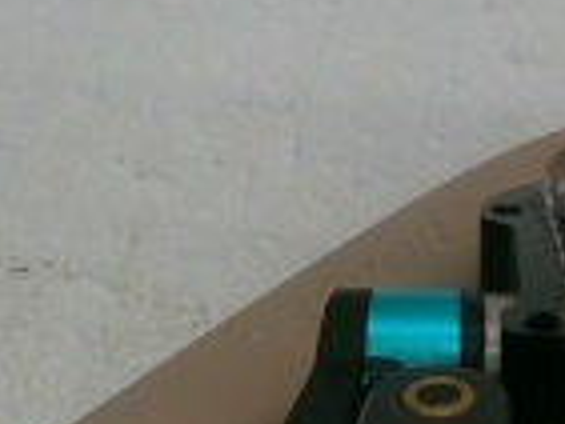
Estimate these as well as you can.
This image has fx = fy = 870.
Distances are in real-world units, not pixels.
> What's the straight distance from the point at (150, 42) over to the point at (250, 110)? Tell me briefly.
~27 mm
> For this photo, is the point at (466, 350) or the point at (390, 166) closer to the camera? Answer in a sentence.
I'd say the point at (466, 350).
> Depth estimate for the point at (250, 110), please. Tell me briefly.
Somewhere near 149 mm.
> How far apart are the point at (390, 166) and the point at (126, 38) in real space, point to point? Answer in a sentence.
It's about 60 mm.
> Report the point-to-point distance between the point at (466, 350) and the point at (430, 230). Answer in a sentence.
It's about 29 mm.
